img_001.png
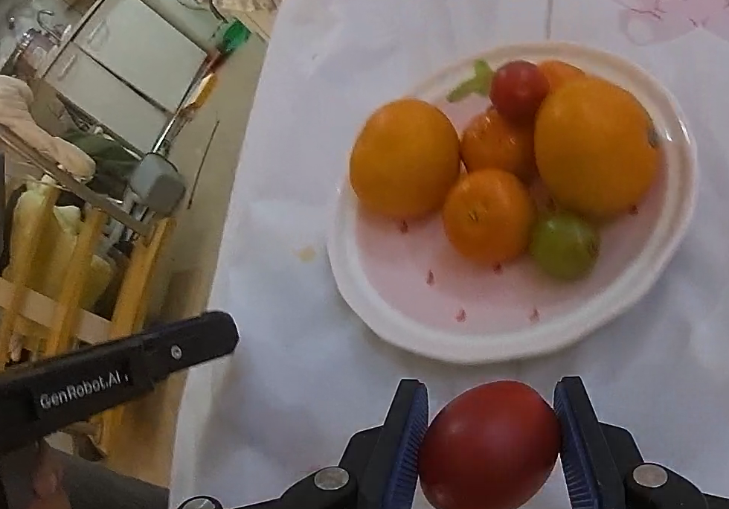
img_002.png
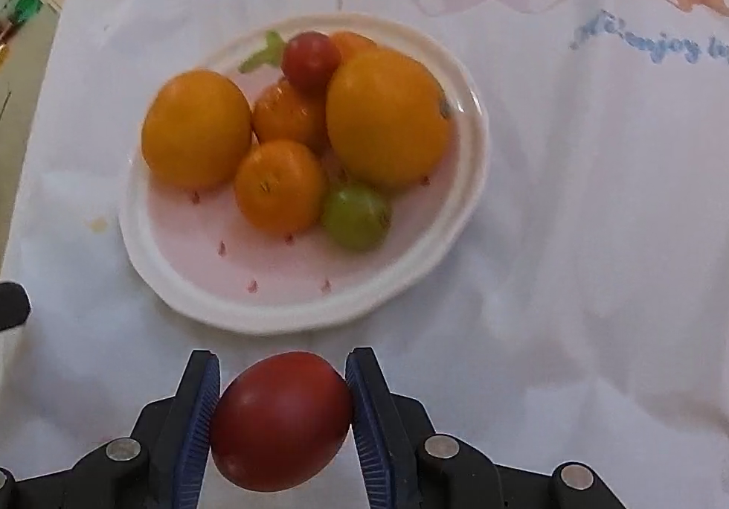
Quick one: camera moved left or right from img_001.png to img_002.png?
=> Right.
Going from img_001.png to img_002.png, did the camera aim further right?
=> Yes.
